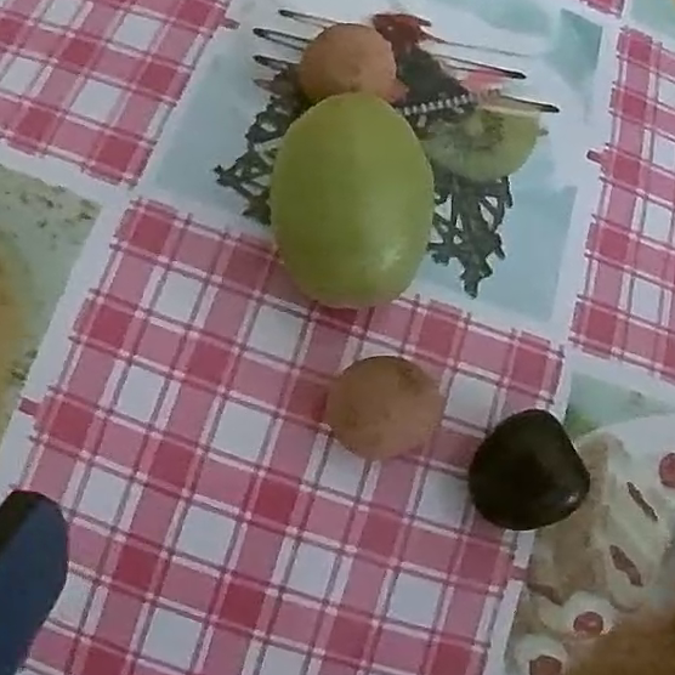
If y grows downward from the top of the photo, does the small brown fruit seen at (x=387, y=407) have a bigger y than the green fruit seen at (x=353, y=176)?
yes

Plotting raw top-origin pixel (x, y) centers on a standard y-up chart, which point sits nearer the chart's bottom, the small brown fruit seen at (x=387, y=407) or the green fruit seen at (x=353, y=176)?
the green fruit

